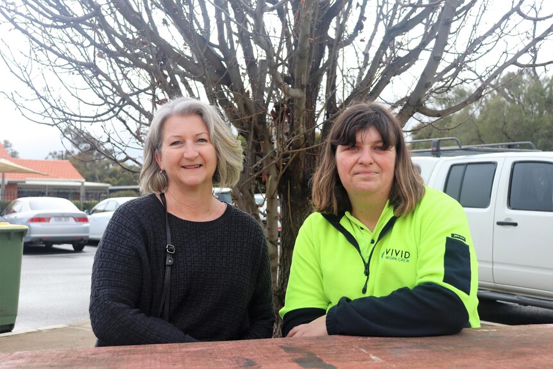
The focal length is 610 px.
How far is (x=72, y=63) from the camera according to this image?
3.93m

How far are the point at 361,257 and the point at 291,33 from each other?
70.1 inches

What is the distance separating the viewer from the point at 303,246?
2.48 m

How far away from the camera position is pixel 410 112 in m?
4.04

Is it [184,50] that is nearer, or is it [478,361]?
[478,361]

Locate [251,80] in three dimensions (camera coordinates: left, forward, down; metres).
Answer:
(0.15, 3.81, -0.65)

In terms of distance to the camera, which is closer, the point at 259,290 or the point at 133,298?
the point at 133,298

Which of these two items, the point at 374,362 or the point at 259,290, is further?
the point at 259,290

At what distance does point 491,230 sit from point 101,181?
5834 centimetres

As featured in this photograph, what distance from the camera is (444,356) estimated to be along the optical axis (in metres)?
1.56

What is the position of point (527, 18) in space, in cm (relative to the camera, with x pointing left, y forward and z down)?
(-161, 392, -107)

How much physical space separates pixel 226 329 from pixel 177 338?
30 centimetres

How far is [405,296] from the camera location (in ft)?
6.60

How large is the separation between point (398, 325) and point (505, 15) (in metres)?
2.80

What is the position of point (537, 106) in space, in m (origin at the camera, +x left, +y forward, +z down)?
(-12.65, 29.59, -3.76)

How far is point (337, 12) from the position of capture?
4000mm

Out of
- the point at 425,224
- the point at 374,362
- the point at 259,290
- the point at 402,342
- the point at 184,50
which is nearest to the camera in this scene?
the point at 374,362

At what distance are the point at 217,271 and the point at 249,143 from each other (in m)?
1.59

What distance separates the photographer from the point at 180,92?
3799 millimetres

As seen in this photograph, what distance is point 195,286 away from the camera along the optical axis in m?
2.41

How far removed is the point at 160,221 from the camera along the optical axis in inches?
95.7

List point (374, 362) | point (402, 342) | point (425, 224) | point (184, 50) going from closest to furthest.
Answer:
point (374, 362) → point (402, 342) → point (425, 224) → point (184, 50)

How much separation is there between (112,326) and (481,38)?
2981mm
